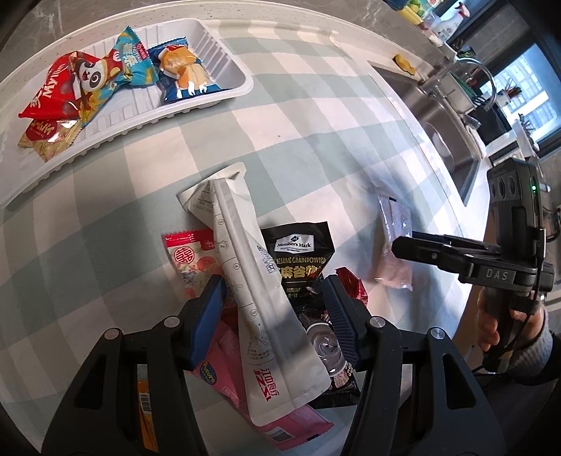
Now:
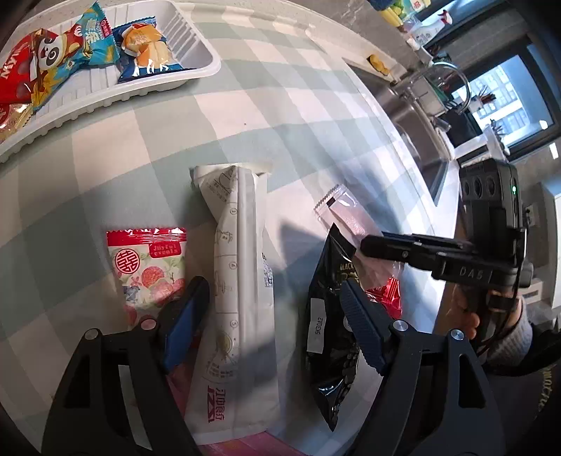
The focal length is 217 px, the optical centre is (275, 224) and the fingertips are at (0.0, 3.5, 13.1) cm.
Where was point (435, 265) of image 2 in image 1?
[462, 267]
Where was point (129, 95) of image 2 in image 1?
[173, 113]
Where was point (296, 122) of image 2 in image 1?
[325, 131]
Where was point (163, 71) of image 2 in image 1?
[203, 92]
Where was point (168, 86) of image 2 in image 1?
[208, 104]
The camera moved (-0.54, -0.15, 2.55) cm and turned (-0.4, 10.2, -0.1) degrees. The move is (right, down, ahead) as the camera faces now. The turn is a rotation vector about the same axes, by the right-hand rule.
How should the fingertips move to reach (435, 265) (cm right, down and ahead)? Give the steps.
Match in image 1: (462, 267)
Lens distortion: too large to triangulate
Estimated depth ≈ 13.7 cm
Right of the camera ≈ 12.9 cm
Down from the camera ≈ 3.3 cm
Offset = (right, down, depth) − fingertips = (12.9, 3.3, 13.7) − (0.0, 3.5, 13.1) = (12.9, -0.2, 0.6) cm
Would closing now pinch that exact spot? no
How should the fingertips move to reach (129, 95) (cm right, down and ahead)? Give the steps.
Match in image 1: (173, 113)
Lens distortion: too large to triangulate
Estimated depth ≈ 11.7 cm
Right of the camera ≈ -11.4 cm
Down from the camera ≈ -10.0 cm
Offset = (right, down, depth) − fingertips = (-11.4, -10.0, 11.7) − (0.0, 3.5, 13.1) = (-11.4, -13.5, -1.4) cm
Would closing now pinch that exact spot? no
